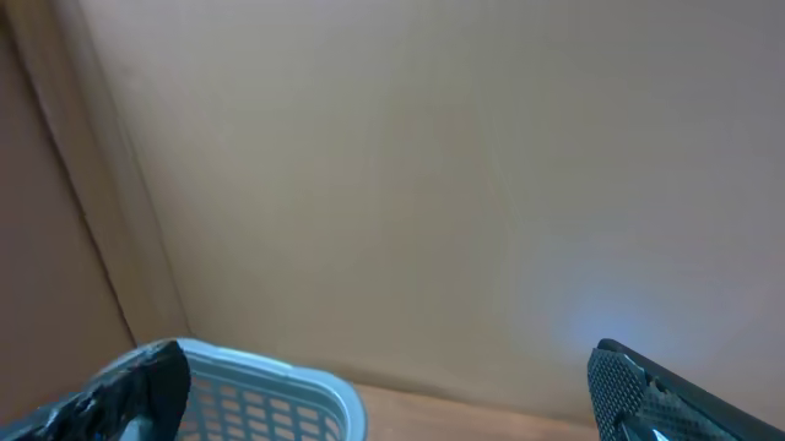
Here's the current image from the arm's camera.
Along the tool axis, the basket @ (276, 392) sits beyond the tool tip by 244 millimeters.
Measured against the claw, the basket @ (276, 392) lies left.
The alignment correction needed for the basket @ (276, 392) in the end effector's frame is 132 millimeters left and 298 millimeters down.
